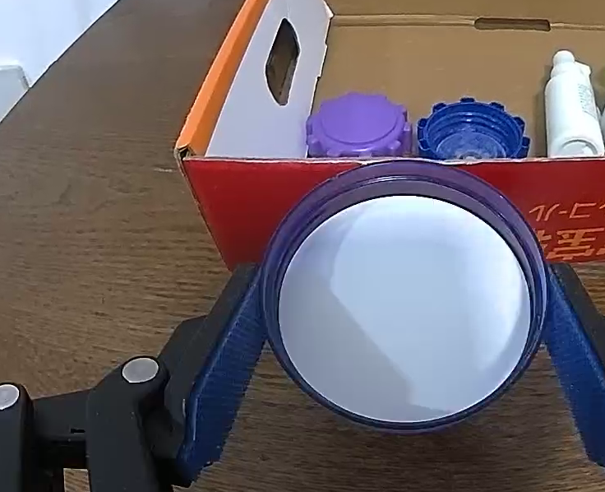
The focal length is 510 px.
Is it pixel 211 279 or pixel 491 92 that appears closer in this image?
pixel 211 279

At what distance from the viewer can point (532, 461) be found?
15.0cm

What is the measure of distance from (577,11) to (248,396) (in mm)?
337

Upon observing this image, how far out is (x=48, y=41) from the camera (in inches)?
25.92

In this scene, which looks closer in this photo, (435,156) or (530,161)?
(530,161)

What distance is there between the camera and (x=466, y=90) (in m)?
0.28

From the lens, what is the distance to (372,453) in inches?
6.45

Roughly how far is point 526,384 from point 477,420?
2.3 cm

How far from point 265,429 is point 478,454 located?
0.242 ft

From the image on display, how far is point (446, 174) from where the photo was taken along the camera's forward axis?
117 mm

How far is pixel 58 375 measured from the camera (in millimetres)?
197

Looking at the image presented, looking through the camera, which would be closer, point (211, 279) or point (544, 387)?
point (544, 387)

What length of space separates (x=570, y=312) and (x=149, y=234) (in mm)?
198

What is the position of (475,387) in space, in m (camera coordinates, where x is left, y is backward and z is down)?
(-0.038, -0.110, 0.034)

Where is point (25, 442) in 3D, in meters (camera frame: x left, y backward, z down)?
(0.046, -0.069, 0.033)

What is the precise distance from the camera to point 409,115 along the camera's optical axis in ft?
0.89

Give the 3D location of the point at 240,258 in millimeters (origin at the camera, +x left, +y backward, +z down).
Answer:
(25, -204, 6)

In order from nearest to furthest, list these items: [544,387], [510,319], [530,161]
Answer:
[510,319], [530,161], [544,387]

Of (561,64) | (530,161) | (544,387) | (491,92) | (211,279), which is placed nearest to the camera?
(530,161)

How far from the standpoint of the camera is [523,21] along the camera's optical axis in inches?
12.66

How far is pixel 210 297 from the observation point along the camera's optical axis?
21.4cm

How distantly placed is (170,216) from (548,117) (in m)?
0.20

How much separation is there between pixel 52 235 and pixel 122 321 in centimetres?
7.4
